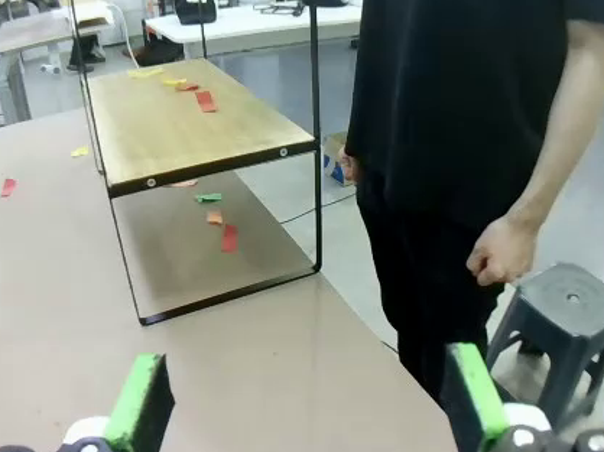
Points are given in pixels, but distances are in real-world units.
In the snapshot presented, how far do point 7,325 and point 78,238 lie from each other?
176 millimetres

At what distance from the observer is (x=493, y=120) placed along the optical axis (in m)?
0.583

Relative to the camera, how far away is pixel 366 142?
0.802m

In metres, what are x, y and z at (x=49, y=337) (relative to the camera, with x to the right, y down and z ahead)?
(-0.264, 0.120, 0.496)

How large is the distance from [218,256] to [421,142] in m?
0.292

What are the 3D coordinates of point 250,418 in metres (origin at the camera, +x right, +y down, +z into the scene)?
(-0.042, 0.163, 0.419)

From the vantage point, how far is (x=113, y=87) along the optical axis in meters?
0.698

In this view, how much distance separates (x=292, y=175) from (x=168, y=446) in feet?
7.359

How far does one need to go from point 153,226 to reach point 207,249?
10.1 cm

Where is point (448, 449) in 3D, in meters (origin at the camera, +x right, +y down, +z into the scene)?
(0.118, 0.179, 0.380)

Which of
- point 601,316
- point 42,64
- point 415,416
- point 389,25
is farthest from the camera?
point 42,64

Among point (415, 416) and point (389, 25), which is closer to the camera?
point (415, 416)

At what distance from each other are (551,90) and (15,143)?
97.6 centimetres

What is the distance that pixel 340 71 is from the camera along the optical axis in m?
4.067

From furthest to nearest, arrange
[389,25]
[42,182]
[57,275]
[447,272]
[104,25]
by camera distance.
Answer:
[104,25] → [42,182] → [447,272] → [389,25] → [57,275]

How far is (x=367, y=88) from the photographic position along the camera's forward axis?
2.492 ft

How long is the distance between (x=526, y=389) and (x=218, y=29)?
66.13 inches

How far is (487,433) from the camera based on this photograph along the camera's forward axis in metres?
0.101

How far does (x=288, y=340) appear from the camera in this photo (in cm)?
49.7

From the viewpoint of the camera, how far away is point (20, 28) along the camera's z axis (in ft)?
7.503

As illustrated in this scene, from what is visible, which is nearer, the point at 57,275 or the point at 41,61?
the point at 57,275

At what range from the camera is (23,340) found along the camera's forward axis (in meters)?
0.492

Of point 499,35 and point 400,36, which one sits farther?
point 400,36
